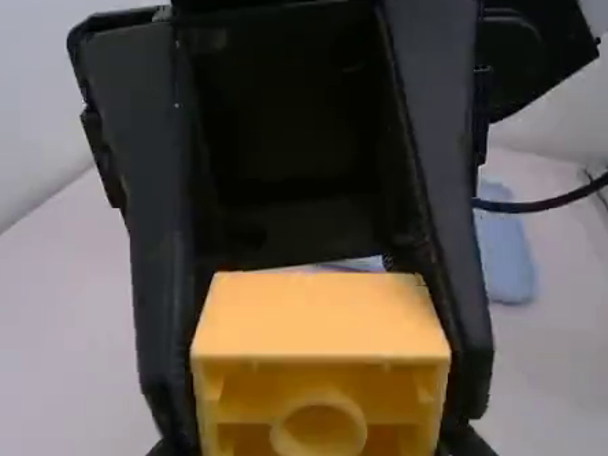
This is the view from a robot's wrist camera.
The distance separating the block located at (319, 399) and the surface at (10, 423) is roughly 37.1 cm.
Between the block located at (319, 399) and the surface at (551, 163), the one closer to the camera is the block located at (319, 399).
Taking depth into account, the surface at (170, 78) and the surface at (154, 178) are 2.4 cm apart.
The z-distance from the camera to the surface at (10, 423) is 36.0 cm.
